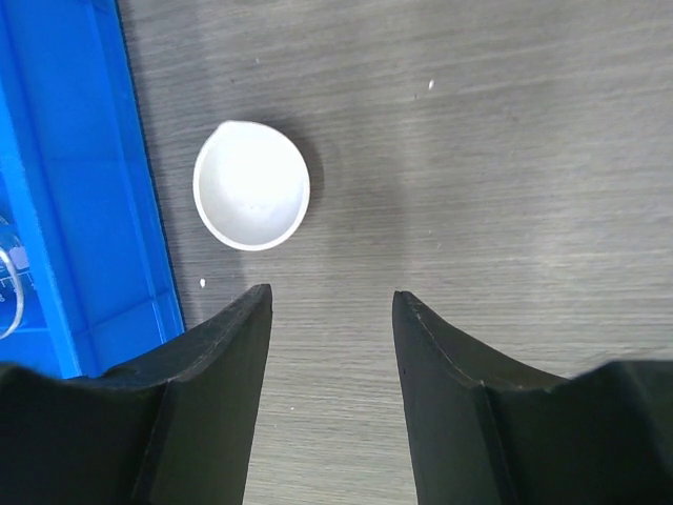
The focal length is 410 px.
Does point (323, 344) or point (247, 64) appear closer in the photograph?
point (247, 64)

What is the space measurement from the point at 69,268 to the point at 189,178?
0.084 meters

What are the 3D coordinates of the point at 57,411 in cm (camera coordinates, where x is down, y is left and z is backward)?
(1.6, 2.9, -4.1)

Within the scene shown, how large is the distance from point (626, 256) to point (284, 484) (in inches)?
9.63

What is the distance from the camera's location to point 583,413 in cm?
4.1

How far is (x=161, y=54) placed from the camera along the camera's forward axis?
23.1 centimetres

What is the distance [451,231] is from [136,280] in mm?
174

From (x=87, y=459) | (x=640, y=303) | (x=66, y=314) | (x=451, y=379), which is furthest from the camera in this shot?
(x=640, y=303)

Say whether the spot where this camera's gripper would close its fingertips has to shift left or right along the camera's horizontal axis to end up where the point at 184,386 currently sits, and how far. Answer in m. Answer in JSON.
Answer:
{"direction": "left", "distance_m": 0.022}

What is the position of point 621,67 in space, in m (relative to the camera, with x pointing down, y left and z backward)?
(-0.082, -0.127, -0.182)

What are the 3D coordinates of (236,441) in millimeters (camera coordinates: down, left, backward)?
(46, 25, -100)

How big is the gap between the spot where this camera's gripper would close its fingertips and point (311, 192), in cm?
9.4

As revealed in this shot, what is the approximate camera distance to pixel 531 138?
197 mm

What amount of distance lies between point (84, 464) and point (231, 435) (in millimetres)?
54

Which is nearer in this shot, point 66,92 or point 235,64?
point 66,92

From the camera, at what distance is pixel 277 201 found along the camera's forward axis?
0.224 m

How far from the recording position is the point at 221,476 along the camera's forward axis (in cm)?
8.9

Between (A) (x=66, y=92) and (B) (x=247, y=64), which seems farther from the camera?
(B) (x=247, y=64)

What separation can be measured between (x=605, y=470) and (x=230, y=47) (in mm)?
240

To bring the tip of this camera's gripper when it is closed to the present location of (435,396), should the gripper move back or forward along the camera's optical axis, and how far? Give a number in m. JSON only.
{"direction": "back", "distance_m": 0.063}

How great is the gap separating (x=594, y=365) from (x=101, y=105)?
29.0cm

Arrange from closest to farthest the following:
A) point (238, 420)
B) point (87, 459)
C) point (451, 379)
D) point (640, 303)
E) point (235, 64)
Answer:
1. point (87, 459)
2. point (451, 379)
3. point (238, 420)
4. point (640, 303)
5. point (235, 64)

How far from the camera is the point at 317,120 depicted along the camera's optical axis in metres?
0.219

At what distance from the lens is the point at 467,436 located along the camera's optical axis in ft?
0.217

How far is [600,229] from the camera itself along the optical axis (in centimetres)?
19.8

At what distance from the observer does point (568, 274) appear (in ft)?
0.673

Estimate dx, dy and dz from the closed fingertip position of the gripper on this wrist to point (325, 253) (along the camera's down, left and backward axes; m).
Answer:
(-0.017, 0.004, -0.083)
